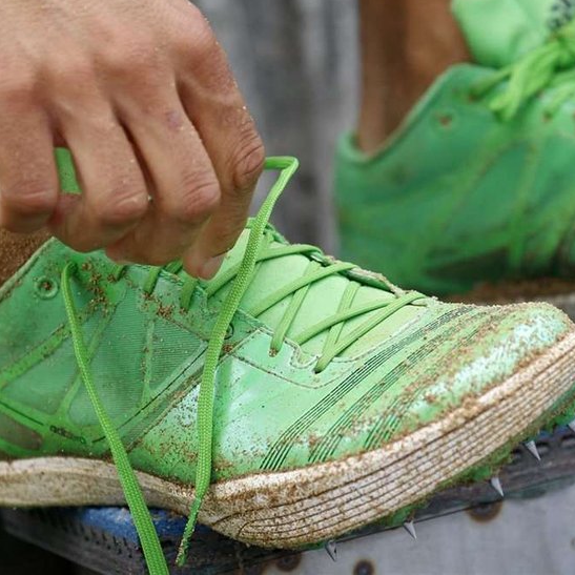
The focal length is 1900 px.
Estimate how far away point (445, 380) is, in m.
0.777
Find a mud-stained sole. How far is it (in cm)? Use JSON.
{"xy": [334, 480], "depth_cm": 77.5}
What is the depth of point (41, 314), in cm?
85.9
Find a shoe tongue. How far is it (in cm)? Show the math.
Pixel: (313, 299)
Edges: (223, 263), (397, 328)
Size in pixels = sqrt((397 - 223)^2 + (328 - 263)^2) = 186 px
Physical size ≈ 8.3 cm
Depth = focal length * physical size / size in pixels = 1900 * 8.3 / 186 = 84.8 cm
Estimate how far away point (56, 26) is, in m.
0.687
